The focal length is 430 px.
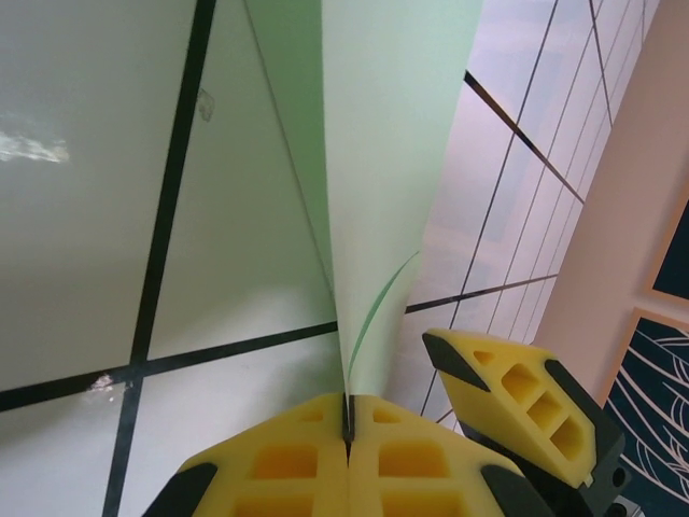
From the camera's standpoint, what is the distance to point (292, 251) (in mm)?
117

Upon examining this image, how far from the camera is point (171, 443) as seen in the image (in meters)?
0.104

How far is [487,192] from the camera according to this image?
0.231 m

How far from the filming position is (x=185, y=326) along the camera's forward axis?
0.314ft

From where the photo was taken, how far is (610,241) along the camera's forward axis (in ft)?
1.959

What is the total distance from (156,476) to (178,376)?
0.090ft

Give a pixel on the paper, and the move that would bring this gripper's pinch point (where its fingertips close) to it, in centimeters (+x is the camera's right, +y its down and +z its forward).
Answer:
(382, 162), offset (1.2, -6.6, 4.5)

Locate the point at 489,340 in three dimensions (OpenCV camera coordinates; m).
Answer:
(0.049, 0.027, 0.143)

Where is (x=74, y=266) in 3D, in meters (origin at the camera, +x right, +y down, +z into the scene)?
(-0.046, 0.001, 0.072)

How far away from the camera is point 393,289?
6.93 inches

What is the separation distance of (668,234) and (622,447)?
555 millimetres

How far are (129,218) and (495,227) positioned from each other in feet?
0.759

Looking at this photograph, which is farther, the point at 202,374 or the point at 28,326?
the point at 202,374

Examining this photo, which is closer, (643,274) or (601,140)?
(601,140)

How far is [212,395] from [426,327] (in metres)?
0.138

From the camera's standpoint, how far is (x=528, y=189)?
0.301m

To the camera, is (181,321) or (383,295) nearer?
(181,321)

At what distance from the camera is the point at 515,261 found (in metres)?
0.340
